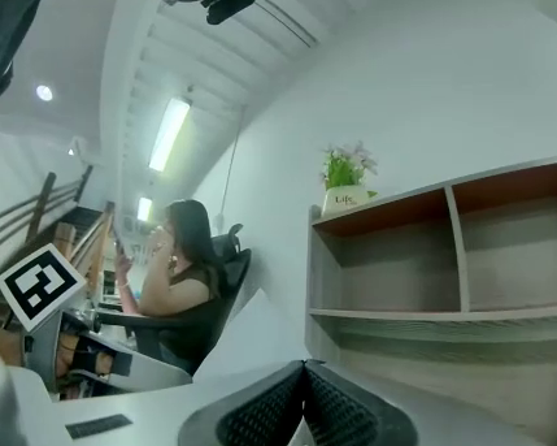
Range to point x=478, y=267 in inches? -> 10.3 inches.
Does point x=159, y=104 sit beyond the 200 inches mark from the camera? -> No.
Which of the two, point x=182, y=209 or point x=462, y=193, is further from the camera? -> Point x=182, y=209.
the depth at point x=456, y=199 in inches? -> 11.1 inches.
How much extra depth does point x=177, y=143 have over point x=303, y=111 in inches? -> 62.0 inches.
How far do you reckon point x=182, y=209 is from point x=159, y=104 in inches? -> 81.0 inches.
